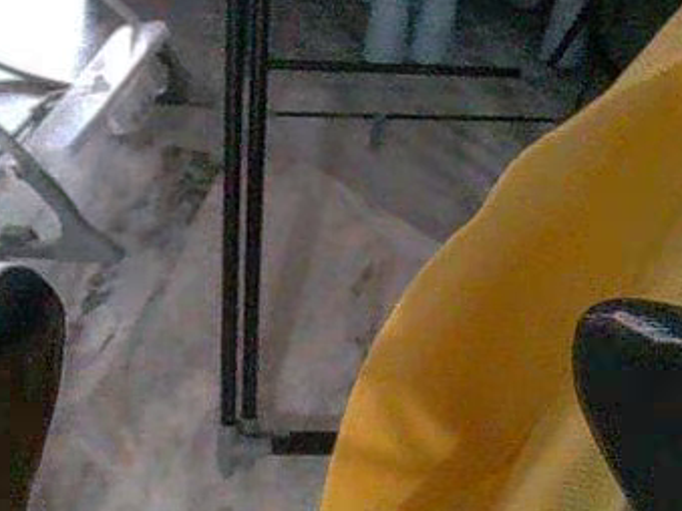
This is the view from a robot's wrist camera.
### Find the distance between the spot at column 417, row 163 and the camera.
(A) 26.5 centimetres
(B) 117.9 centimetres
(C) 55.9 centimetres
(B) 117.9 centimetres

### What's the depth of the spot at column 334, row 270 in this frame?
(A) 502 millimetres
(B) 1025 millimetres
(B) 1025 millimetres

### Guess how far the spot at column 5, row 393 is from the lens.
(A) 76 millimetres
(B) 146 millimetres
(A) 76 millimetres

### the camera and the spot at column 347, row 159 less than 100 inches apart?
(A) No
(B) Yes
(B) Yes

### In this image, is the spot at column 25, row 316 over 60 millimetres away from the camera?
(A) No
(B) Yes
(B) Yes

